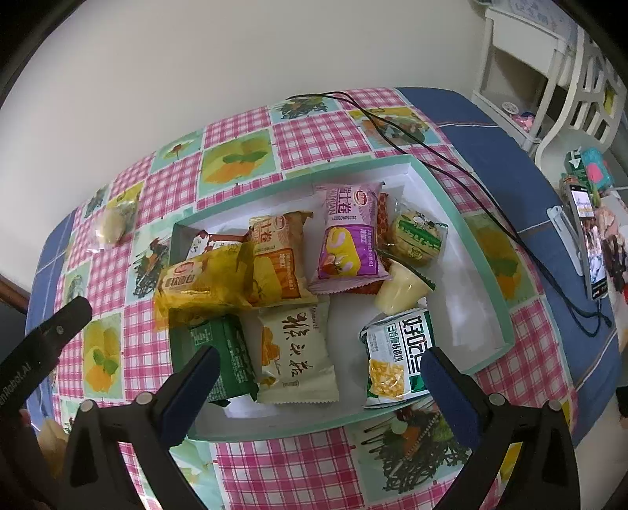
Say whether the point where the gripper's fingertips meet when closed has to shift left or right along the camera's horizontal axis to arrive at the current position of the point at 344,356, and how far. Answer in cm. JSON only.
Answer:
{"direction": "right", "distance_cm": 2.1}

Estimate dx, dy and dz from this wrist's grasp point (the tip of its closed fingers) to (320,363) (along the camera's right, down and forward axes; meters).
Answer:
(0.001, 0.032, 0.049)

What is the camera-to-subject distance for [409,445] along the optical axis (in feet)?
0.51

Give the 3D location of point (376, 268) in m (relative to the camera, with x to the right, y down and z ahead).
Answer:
(0.043, -0.006, 0.177)

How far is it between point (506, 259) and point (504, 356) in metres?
0.11

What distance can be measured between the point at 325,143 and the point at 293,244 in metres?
0.19

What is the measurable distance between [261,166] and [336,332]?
23.7 centimetres

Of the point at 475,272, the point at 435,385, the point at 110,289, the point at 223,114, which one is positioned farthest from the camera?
the point at 223,114

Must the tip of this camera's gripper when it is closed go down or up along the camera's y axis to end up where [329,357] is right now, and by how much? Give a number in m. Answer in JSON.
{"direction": "down", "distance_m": 0.032}

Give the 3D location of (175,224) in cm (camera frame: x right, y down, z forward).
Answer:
(-16.6, -6.0, 24.1)

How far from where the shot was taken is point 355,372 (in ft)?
0.62

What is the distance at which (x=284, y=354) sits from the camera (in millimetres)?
181

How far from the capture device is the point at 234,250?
7.29 inches

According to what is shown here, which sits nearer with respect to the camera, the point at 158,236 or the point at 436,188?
the point at 436,188

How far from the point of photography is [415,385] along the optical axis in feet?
0.47

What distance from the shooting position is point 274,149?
0.31m

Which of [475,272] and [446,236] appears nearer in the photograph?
[475,272]

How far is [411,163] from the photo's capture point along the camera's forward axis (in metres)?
0.25

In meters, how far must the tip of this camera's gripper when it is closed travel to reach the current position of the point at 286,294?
0.07

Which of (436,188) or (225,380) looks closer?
(225,380)

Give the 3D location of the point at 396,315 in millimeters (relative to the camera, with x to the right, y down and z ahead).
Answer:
(61, 31, 179)

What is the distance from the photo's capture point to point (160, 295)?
168 mm

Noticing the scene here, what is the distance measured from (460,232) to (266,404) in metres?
0.24

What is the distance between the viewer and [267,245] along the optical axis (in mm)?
199

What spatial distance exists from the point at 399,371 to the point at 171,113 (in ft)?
1.78

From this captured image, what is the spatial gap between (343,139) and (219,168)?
0.18m

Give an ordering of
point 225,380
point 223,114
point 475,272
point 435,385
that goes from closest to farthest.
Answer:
point 435,385
point 225,380
point 475,272
point 223,114
